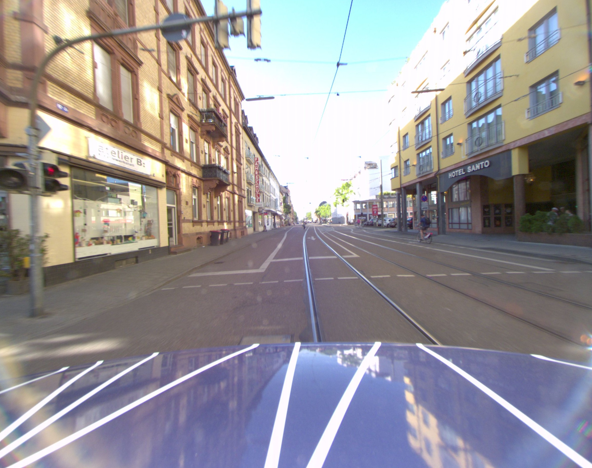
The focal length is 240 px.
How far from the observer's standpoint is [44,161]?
14.9ft

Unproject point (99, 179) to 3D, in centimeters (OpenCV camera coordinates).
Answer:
(-703, -197, 845)

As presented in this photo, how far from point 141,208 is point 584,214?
814 inches

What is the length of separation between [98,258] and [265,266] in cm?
550

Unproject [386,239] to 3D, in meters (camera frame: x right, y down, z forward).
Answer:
(7.12, 0.44, 18.51)

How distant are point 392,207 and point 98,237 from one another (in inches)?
2417

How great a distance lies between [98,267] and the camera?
7576mm

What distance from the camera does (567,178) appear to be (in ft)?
50.8

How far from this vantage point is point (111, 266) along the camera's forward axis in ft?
26.7

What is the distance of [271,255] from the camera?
41.5ft

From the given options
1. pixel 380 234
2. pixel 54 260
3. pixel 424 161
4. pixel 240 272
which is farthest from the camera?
pixel 380 234

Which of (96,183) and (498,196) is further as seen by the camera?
(498,196)

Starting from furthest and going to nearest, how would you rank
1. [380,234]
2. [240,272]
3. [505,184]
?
[380,234] > [505,184] > [240,272]

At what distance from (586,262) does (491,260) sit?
92.7 inches

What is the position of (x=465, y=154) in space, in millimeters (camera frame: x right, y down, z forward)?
(11483, -5344, 15669)

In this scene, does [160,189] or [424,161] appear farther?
[424,161]

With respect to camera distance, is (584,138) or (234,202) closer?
(584,138)

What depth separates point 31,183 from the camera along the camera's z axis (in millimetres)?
4177

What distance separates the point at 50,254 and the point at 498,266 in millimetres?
12932

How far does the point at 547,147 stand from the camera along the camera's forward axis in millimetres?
12395

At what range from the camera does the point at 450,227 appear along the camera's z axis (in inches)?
884

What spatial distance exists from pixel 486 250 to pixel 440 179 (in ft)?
31.5

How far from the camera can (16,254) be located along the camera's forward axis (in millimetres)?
5705
